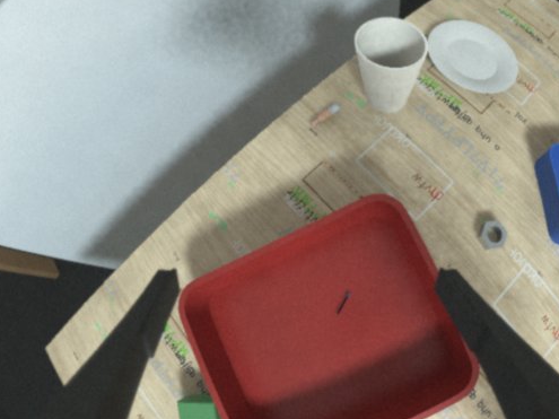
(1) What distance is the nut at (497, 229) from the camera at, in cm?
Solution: 35.1 centimetres.
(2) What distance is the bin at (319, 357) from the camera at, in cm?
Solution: 36.6 centimetres.
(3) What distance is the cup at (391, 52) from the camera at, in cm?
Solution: 39.2 centimetres.
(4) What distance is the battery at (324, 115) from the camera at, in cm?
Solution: 43.7 centimetres.
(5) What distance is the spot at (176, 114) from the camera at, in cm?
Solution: 66.5 centimetres.
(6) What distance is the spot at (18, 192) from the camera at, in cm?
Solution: 49.6 centimetres.
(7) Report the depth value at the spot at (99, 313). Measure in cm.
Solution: 44.6 centimetres.
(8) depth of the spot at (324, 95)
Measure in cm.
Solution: 45.7 centimetres.
